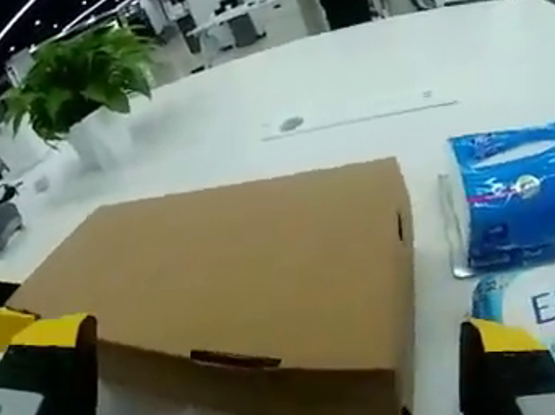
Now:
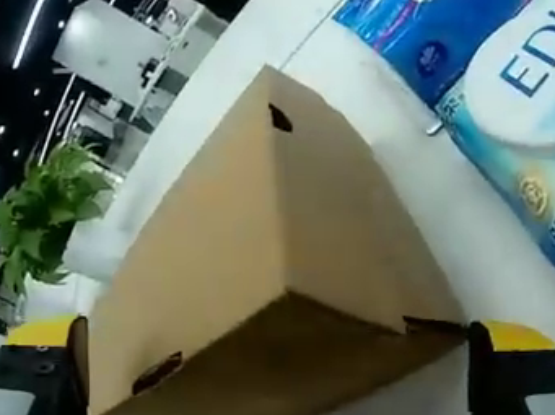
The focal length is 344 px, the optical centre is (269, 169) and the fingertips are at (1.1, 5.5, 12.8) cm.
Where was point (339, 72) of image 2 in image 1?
[416, 167]
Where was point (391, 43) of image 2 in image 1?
[480, 203]
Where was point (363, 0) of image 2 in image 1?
[481, 151]
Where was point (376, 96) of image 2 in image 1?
[435, 213]
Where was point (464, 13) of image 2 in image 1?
[535, 220]
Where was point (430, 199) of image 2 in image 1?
[433, 321]
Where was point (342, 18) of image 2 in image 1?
[456, 145]
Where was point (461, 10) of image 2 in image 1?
[535, 217]
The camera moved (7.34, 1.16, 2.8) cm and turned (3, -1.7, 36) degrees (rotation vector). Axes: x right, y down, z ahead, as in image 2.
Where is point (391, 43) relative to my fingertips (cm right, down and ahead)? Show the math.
Match in image 1: (480, 203)
Lens distortion: too large to triangulate
Depth by eye ≈ 16.8 cm
Right of the camera ≈ 6.5 cm
Down from the camera ≈ -6.8 cm
From the fingertips = (right, down, depth) - fingertips = (6.5, -6.8, 16.8) - (1.1, 5.5, 12.8) = (5.4, -12.3, 4.0) cm
Is that point where the fingertips would close? no
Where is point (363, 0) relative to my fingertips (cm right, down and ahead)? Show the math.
Match in image 1: (481, 151)
Lens distortion: too large to triangulate
Depth by eye ≈ 20.3 cm
Right of the camera ≈ 6.3 cm
Down from the camera ≈ -11.2 cm
From the fingertips = (right, down, depth) - fingertips = (6.3, -11.2, 20.3) - (1.1, 5.5, 12.8) = (5.2, -16.7, 7.5) cm
Is that point where the fingertips would close? no
